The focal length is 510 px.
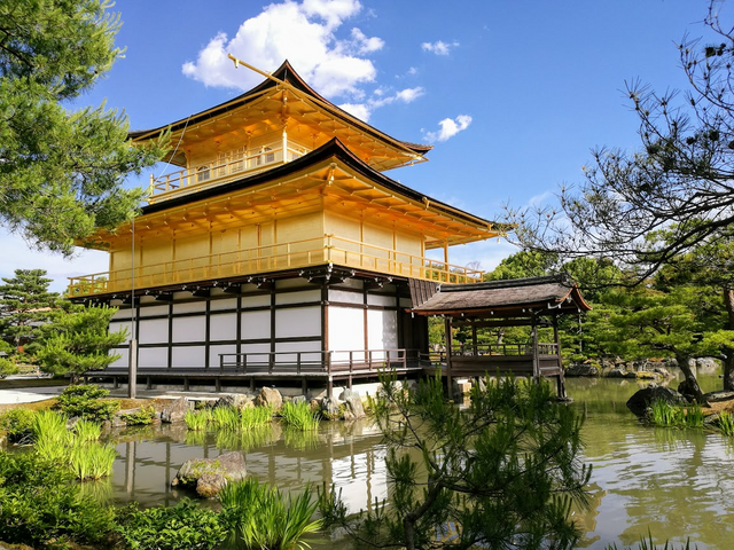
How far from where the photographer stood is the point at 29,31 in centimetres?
716

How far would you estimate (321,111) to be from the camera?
63.8ft

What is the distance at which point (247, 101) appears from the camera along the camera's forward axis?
18.9 m

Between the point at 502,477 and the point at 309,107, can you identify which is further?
the point at 309,107

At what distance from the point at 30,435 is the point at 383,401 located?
410 inches

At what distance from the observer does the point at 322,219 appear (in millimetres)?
17062

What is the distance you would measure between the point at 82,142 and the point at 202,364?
1276 centimetres

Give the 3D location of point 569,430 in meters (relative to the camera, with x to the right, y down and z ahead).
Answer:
(1.40, 1.07, 3.56)

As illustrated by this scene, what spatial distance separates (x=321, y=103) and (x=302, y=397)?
10873 mm

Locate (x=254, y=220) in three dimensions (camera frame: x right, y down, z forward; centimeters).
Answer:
(-417, -201, 1902)

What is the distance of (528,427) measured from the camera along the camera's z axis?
12.0ft

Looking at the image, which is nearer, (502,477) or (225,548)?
(502,477)

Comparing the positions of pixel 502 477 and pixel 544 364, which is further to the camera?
pixel 544 364

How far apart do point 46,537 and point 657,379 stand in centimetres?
2965

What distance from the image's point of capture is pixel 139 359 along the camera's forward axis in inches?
837

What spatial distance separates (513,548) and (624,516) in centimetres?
191

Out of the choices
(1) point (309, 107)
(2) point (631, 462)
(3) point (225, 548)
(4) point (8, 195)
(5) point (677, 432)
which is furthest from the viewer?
(1) point (309, 107)

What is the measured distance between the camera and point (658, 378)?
27.9 metres

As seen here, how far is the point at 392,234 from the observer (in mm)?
20484

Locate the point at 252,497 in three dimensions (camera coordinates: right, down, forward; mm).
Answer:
(-1166, 2279, 5262)

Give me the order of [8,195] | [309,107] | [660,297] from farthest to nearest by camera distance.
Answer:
[309,107]
[660,297]
[8,195]

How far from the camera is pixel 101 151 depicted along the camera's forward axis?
25.5ft

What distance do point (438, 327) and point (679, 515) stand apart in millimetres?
25930
